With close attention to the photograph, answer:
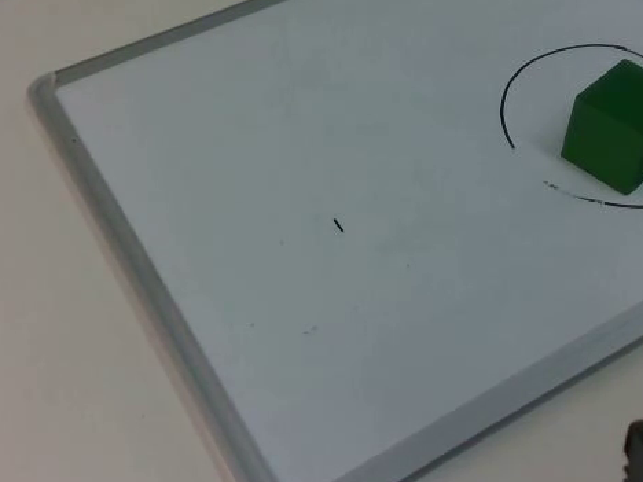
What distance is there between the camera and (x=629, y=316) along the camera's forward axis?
451 mm

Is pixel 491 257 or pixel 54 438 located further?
pixel 491 257

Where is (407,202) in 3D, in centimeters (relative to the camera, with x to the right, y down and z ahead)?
(5.3, -2.4, 51.4)

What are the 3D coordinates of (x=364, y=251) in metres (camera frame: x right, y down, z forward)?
(0.025, 0.006, 0.491)

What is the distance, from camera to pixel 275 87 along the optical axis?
593 mm

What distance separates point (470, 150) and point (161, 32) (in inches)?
10.26

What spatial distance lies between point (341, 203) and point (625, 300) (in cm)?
17.4

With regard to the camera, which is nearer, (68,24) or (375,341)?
(375,341)

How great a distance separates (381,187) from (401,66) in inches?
4.64

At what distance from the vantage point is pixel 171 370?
17.72 inches

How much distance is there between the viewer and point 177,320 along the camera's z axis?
0.470 meters

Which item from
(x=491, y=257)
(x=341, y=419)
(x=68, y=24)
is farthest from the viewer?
(x=68, y=24)

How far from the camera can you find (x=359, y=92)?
22.95 inches

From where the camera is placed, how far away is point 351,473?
40.3cm

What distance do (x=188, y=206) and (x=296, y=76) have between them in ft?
0.448

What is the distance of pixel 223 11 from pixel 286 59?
79 mm

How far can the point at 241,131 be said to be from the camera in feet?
1.857

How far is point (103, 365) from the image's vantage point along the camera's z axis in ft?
1.492

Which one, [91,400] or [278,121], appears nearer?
[91,400]

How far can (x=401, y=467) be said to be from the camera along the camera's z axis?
40.3 centimetres

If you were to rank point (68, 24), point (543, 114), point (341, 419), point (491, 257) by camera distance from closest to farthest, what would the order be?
1. point (341, 419)
2. point (491, 257)
3. point (543, 114)
4. point (68, 24)

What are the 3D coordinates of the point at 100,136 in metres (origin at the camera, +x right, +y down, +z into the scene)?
(-0.147, -0.070, 0.573)

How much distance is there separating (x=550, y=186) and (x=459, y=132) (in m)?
0.072
